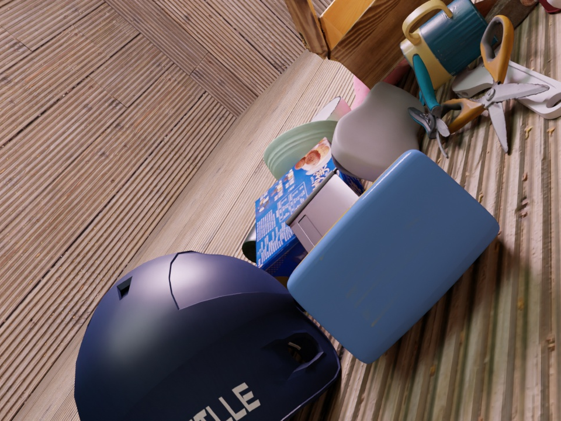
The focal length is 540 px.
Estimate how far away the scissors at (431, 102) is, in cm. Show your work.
Edge pixels: (414, 54), (447, 158)
Physical size parallel to the image plane: about 14.0 cm
Apparent size = sqrt((447 - 414)^2 + (158 - 54)^2) = 109 px
Distance from the camera = focal length * physical size / apparent size = 540 * 14.0 / 109 = 69.4 cm
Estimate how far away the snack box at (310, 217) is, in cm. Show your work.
Edge pixels: (335, 170), (256, 265)
Physical size parallel to the image plane: about 17.3 cm
Apparent size = sqrt((335 - 256)^2 + (265 - 170)^2) = 124 px
Distance from the camera = focal length * physical size / apparent size = 540 * 17.3 / 124 = 75.3 cm
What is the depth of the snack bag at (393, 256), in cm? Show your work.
Edge pixels: (459, 183), (324, 328)
Physical size parallel to the image plane: about 18.5 cm
Apparent size = sqrt((459 - 324)^2 + (328 - 183)^2) = 198 px
Distance from the camera = focal length * physical size / apparent size = 540 * 18.5 / 198 = 50.5 cm
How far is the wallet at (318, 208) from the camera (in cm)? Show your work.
Edge pixels: (347, 184), (297, 238)
Physical size parallel to the image plane: about 8.3 cm
Apparent size = sqrt((347 - 297)^2 + (238 - 184)^2) = 74 px
Distance from the camera = focal length * physical size / apparent size = 540 * 8.3 / 74 = 60.6 cm
